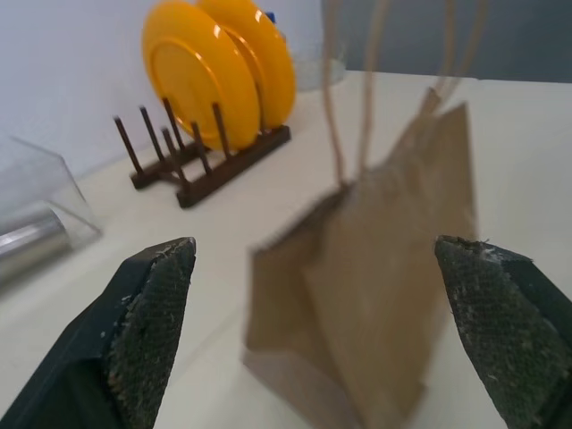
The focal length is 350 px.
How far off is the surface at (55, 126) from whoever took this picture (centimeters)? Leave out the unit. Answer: 48
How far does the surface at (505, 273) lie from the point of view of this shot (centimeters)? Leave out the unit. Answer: 7
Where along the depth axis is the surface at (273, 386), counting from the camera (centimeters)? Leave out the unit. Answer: 22
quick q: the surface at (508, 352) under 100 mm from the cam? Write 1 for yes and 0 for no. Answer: 1
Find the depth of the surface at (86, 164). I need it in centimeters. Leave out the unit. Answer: 52
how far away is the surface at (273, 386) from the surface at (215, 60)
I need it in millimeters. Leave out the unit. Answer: 318
